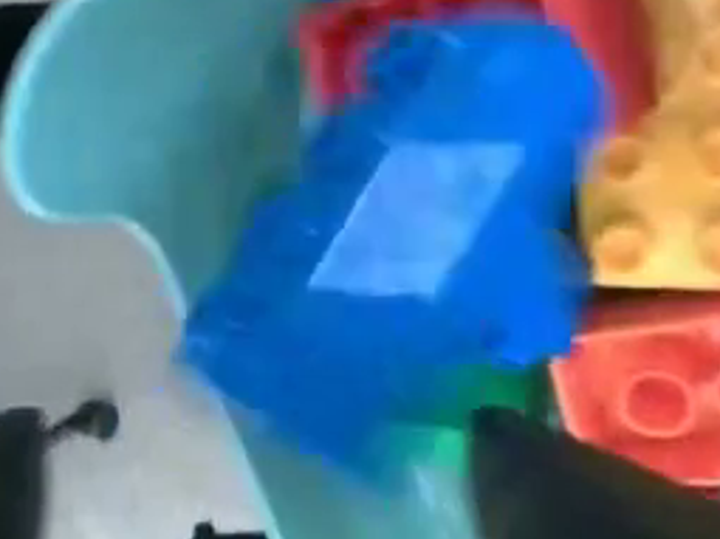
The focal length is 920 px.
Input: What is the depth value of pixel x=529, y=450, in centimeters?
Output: 10 cm
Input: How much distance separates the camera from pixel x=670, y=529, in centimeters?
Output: 8 cm
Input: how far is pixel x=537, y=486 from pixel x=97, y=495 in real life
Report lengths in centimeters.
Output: 167 cm
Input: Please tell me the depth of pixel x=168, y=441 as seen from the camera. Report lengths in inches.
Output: 60 in
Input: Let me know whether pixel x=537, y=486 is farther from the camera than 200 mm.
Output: no
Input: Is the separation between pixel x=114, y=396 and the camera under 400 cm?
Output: yes
